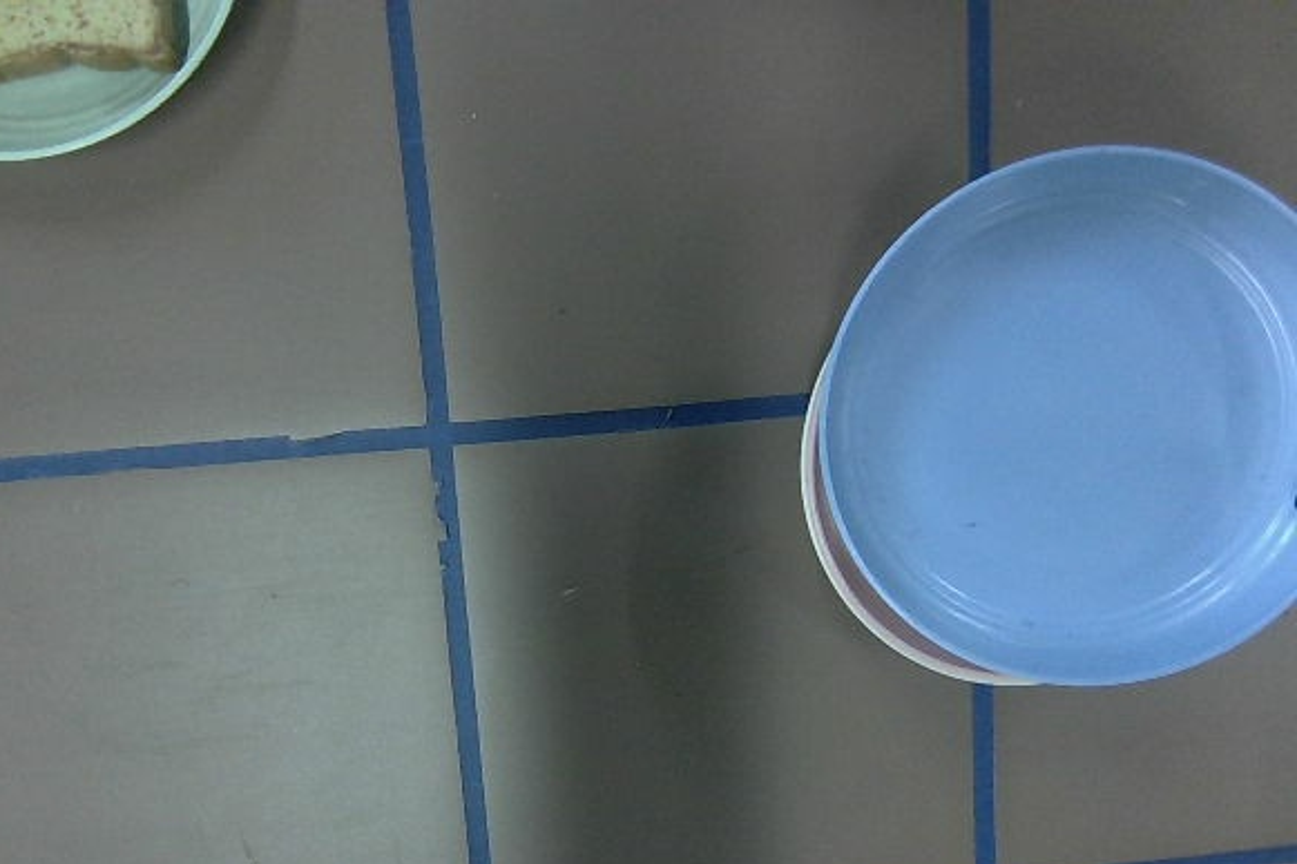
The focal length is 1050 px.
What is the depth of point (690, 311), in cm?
45.5
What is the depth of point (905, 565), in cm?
46.9
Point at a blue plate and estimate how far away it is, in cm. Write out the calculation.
Pixel: (1061, 380)
Opposite edges: (1058, 152), (1058, 682)
Size in pixels = 682 - 152 = 530 px
Actual size ≈ 22.0 cm
Depth = focal length · actual size / size in pixels = 1050 · 22.0 / 530 = 43.6 cm
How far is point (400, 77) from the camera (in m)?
0.429
